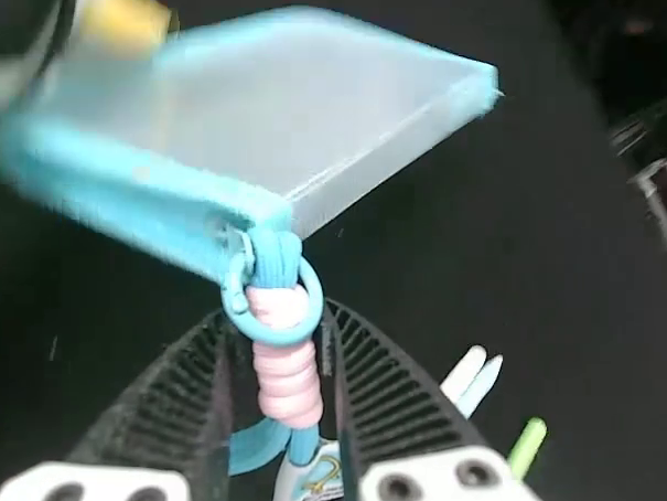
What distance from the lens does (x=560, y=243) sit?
0.35 metres

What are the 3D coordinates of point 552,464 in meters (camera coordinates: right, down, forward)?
(0.139, 0.135, 0.322)

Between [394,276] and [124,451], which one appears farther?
[394,276]

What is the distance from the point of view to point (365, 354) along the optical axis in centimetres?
11.0

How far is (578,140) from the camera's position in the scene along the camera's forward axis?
14.98 inches

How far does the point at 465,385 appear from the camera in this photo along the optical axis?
30.4cm

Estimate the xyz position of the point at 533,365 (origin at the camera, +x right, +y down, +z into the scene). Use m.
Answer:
(0.128, 0.074, 0.326)

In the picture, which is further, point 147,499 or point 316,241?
point 316,241

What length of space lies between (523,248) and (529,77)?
0.13 meters

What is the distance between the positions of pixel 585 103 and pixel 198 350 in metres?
0.39

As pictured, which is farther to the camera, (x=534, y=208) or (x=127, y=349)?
(x=534, y=208)

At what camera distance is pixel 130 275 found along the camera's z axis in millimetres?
240

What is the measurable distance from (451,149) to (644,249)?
179 millimetres

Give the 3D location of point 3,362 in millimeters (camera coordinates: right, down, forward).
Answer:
(-143, 49, 214)

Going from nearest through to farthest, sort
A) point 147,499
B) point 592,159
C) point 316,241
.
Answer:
point 147,499, point 316,241, point 592,159

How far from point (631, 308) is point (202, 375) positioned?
1.190 feet

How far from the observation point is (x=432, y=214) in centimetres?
31.5

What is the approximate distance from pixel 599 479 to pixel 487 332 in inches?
5.03

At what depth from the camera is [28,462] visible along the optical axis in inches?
8.38

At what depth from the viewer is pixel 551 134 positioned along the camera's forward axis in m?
0.37

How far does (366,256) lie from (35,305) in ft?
0.56

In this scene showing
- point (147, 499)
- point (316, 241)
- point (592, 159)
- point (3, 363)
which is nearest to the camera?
point (147, 499)

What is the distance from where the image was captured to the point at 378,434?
3.54 inches
